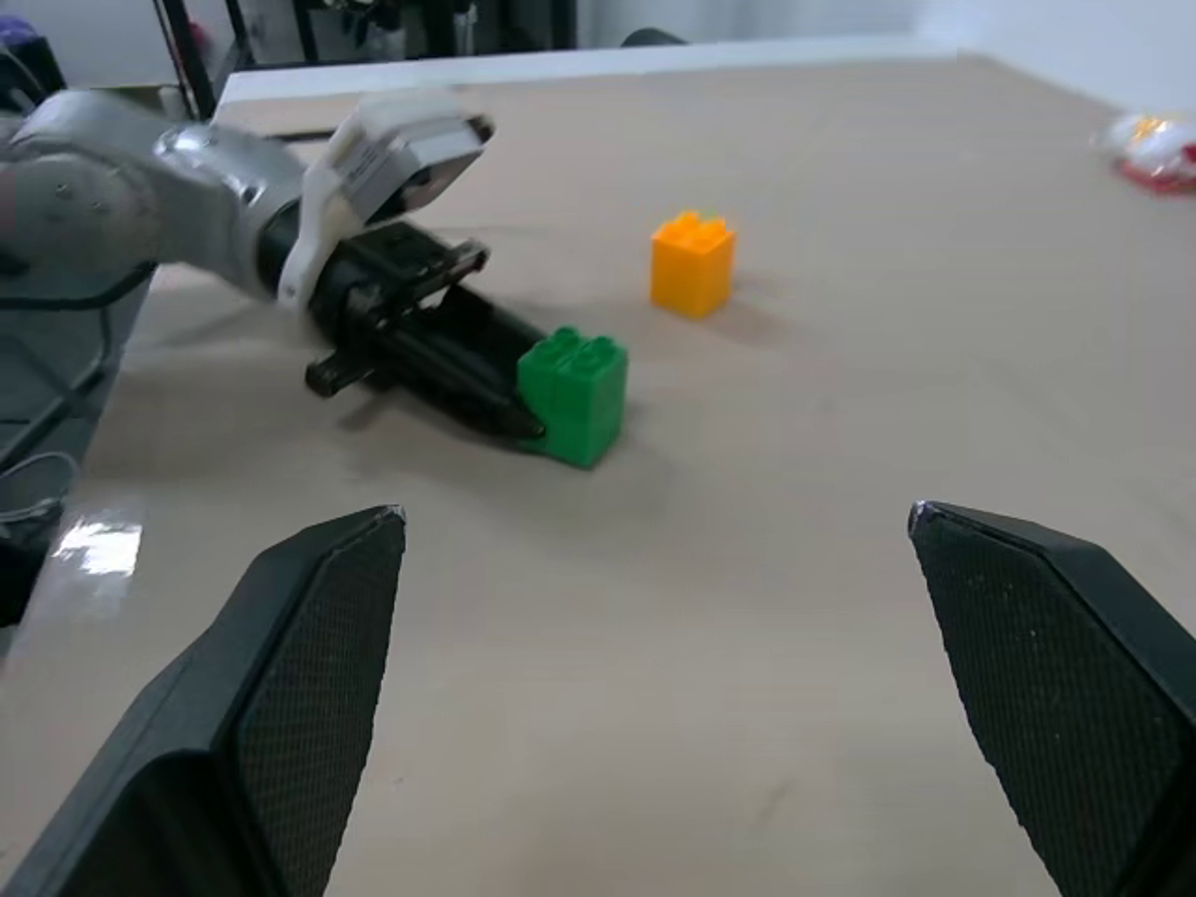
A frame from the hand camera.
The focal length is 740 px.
In three-dimensional space, how far apart are the yellow-orange cube at pixel (692, 262) and the green cube at pixel (574, 397)?
A) 6.8 centimeters
B) 12.6 centimeters
=> B
The green cube at pixel (574, 397): how wide?
A) 4.2 centimeters
B) 7.7 centimeters
C) 2.2 centimeters
D) 1.2 centimeters
=> A
To grasp the yellow-orange cube at pixel (692, 262), what opening width is needed?
A) 4.3 centimeters
B) 2.0 centimeters
=> A
Out of the green cube at pixel (574, 397) and the yellow-orange cube at pixel (692, 262), which one is the farther away?
A) the yellow-orange cube
B) the green cube
=> A
